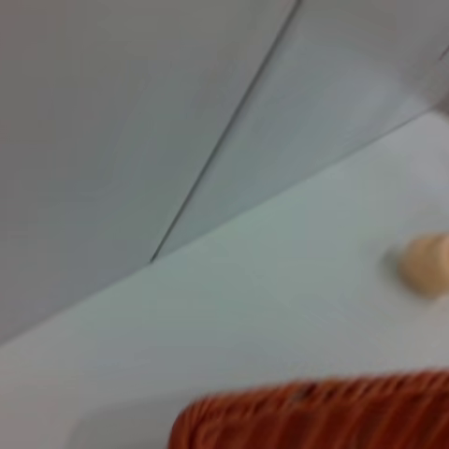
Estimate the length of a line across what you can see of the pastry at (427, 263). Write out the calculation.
Actual span: about 5.6 cm
Opposite edges: (427, 236), (427, 296)
Span in pixels = 296 - 236 = 60 px
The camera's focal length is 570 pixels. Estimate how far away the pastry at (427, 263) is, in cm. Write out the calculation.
Distance from the camera = focal length * actual span / span in pixels = 570 * 5.6 / 60 = 53.2 cm
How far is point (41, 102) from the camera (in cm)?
22.5
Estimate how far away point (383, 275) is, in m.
0.532
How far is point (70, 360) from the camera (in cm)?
37.3
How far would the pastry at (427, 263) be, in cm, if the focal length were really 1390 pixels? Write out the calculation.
Distance from the camera = focal length * actual span / span in pixels = 1390 * 5.6 / 60 = 129.7 cm
